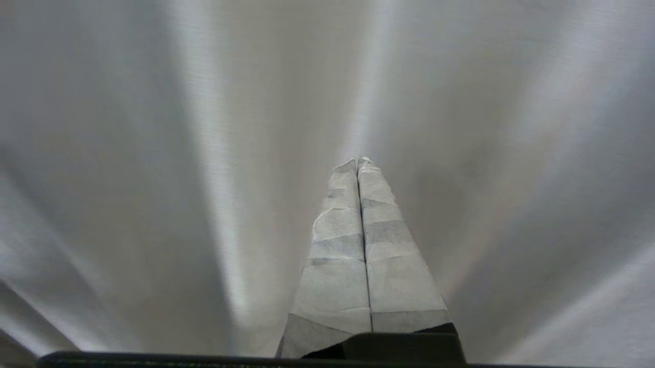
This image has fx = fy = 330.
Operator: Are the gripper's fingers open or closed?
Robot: They are closed, or very nearly so.
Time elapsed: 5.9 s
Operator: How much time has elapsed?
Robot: 5.9 seconds have elapsed.
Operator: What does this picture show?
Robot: It shows a gripper's two pale, wrapped fingers in front of a grey surface that looks like draped cloth.
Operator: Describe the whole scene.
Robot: A pale grey, softly shining surface that looks like draped fabric fills the view, with broad light and dark bands running across it. In front of it are two tapered gripper fingers wrapped in whitish tape or a similar material. Dark parts of the gripper show along the bottom edge.
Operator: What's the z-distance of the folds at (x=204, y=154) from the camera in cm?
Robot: ~23.4 cm
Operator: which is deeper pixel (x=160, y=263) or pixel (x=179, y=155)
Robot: Pixel (x=160, y=263)
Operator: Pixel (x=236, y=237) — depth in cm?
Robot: ~28.4 cm
